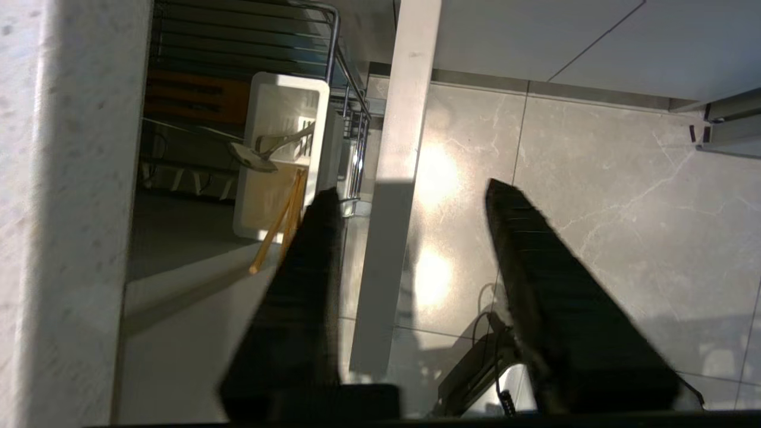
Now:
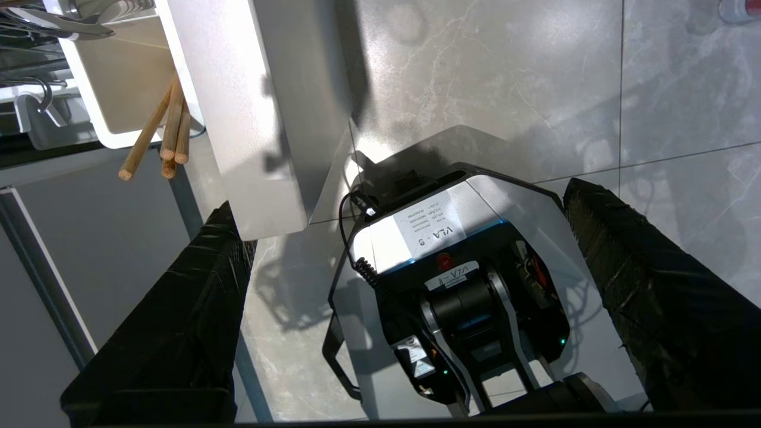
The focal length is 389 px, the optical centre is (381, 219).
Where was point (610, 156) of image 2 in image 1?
[733, 367]
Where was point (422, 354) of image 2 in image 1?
out of view
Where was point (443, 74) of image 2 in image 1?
[597, 246]
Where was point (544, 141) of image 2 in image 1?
[669, 331]
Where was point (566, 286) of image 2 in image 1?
out of view
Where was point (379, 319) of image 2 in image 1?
out of view
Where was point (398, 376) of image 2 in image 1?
out of view
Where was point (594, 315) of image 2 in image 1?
out of view
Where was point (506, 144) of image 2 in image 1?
[633, 322]
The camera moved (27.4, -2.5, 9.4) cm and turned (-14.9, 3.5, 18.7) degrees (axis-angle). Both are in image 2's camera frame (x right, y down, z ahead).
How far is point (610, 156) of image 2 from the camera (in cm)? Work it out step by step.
Same point in image 1: (733, 367)
Lens distortion: small
Without the rotation = (733, 367) rotated by (14.9, -3.5, -18.7) degrees = (695, 151)
Disparity in x = 695 - 610 = 85 px
Pixels from centre = 695 - 381 = 314 px
Depth = (focal length · move right - pixels from centre · move ahead) / disparity = (389 · 27.4 - 314 · 9.4) / 85 = (10658.6 - 2951.6) / 85 = 7707 / 85 = 90.7 cm
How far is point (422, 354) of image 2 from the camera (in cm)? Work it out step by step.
Same point in image 1: out of view, so can't triangulate
Estimated depth ≈ 79.6 cm
